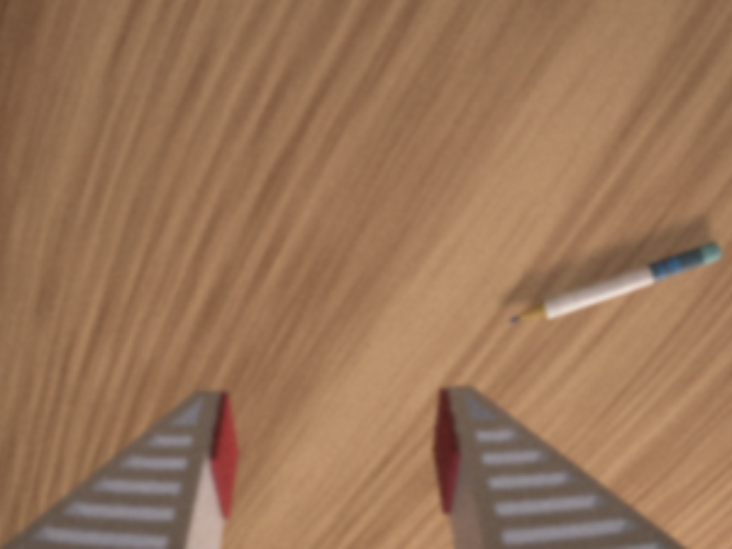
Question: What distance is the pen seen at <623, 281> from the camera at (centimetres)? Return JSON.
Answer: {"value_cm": 23.9}

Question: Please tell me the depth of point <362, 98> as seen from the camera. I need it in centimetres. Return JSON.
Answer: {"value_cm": 20.2}

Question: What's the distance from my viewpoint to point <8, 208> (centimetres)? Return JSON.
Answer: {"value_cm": 21.2}

